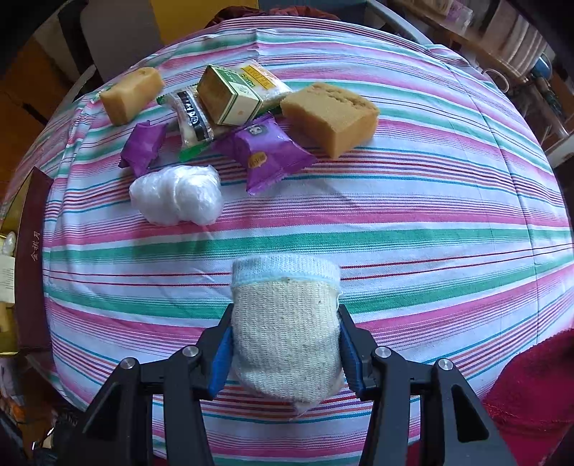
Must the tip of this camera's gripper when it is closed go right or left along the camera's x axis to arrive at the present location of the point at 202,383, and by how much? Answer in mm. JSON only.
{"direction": "left", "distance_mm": 30}

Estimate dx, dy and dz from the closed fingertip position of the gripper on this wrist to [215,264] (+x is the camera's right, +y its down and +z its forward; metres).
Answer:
(-0.053, -0.025, 0.029)

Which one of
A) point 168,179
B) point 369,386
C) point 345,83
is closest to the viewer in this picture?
point 369,386

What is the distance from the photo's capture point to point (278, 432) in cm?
12.8

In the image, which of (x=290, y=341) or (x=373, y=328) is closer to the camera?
(x=290, y=341)

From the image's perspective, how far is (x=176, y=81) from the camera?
21.3 centimetres

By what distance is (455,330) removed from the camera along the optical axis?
0.446ft

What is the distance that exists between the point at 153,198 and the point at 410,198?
201mm

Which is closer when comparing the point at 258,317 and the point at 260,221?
the point at 258,317

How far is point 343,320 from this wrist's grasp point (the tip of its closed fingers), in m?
0.039

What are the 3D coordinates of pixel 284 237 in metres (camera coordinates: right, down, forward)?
(-0.001, -0.009, 0.159)

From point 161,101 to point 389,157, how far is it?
8.47 inches

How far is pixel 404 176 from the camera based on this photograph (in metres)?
0.164

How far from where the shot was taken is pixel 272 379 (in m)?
0.086

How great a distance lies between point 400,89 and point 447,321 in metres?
0.261

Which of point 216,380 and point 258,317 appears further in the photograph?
point 258,317

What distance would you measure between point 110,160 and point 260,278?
0.851 feet

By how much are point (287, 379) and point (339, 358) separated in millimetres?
26

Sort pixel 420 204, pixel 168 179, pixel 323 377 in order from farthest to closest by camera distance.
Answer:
pixel 420 204, pixel 168 179, pixel 323 377

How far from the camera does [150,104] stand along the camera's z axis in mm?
208

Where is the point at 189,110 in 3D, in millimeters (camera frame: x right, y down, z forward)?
(-79, -115, 141)

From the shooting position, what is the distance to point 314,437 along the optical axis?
0.413 ft

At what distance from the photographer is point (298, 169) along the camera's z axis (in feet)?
0.514

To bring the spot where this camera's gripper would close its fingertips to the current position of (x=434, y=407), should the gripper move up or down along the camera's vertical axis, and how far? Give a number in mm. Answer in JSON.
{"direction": "down", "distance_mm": 18}

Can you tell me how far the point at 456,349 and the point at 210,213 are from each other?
0.224m

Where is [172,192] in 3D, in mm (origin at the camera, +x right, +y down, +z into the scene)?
(-76, -38, 129)

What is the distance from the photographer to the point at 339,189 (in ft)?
0.538
